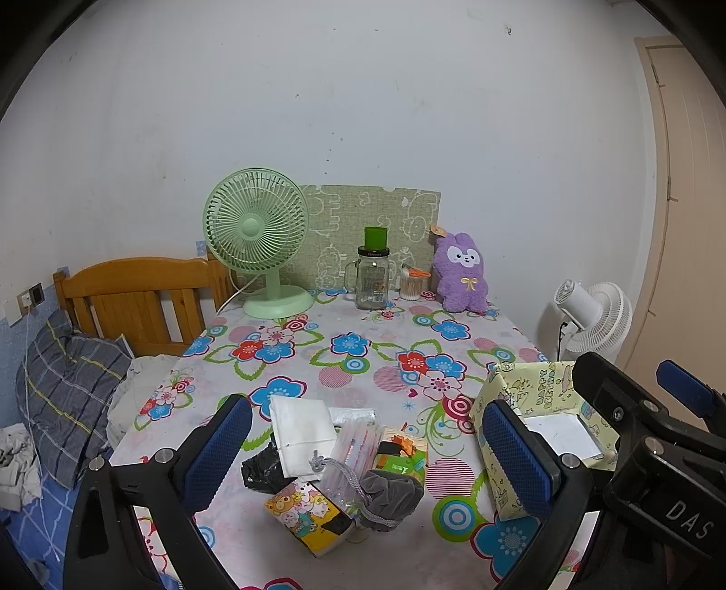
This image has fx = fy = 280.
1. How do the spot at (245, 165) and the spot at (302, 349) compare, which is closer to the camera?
The spot at (302, 349).
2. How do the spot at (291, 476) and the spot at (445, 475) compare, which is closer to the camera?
The spot at (291, 476).
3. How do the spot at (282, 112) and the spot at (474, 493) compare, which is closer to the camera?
The spot at (474, 493).
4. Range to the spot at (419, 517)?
0.219 metres.
